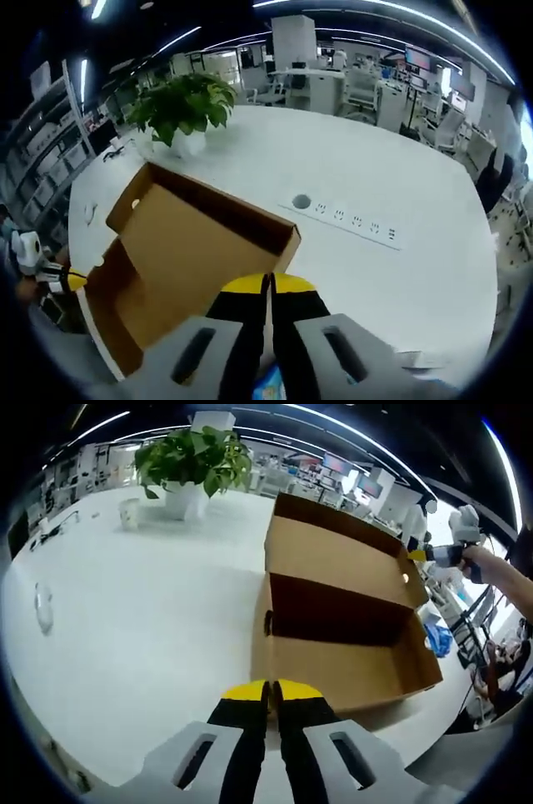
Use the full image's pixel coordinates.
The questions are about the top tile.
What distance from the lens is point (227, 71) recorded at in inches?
178.50

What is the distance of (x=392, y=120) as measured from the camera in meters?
2.011

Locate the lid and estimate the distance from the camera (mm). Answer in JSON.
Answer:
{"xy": [179, 250], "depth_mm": 188}

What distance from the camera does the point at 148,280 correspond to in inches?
6.66

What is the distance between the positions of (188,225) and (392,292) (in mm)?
345

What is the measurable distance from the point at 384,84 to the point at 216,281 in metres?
3.113

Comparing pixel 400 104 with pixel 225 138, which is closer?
pixel 225 138

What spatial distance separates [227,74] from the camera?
180.79 inches

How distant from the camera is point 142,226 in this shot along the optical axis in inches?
8.97

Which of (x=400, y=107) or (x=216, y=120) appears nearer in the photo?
(x=216, y=120)

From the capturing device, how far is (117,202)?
0.232 metres

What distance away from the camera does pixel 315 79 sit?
228.3 centimetres

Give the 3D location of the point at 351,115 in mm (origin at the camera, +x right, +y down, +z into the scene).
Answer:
(1415, -1380, 2493)

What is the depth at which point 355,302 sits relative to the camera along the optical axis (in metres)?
0.219

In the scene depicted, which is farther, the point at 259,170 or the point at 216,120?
the point at 216,120

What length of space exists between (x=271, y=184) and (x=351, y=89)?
2724 mm

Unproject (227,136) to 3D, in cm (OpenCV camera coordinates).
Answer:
(-16.0, -24.7, 67.1)

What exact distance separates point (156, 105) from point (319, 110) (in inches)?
110.01
